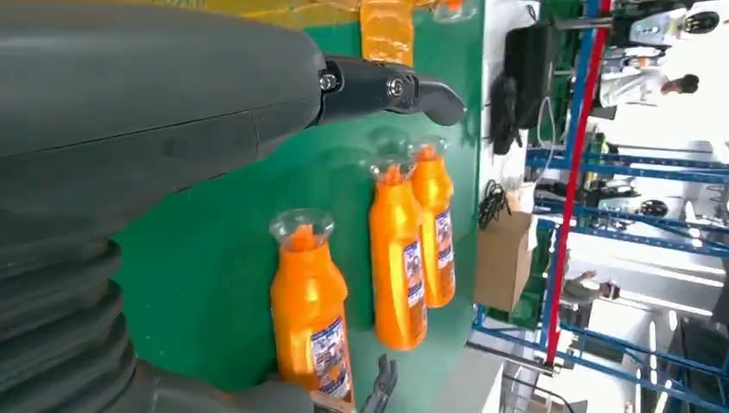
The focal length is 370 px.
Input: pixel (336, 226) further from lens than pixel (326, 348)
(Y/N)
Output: Y
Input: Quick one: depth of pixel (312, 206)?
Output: Looks like 415 mm.
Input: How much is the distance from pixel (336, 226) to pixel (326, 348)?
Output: Around 146 mm, point to point.
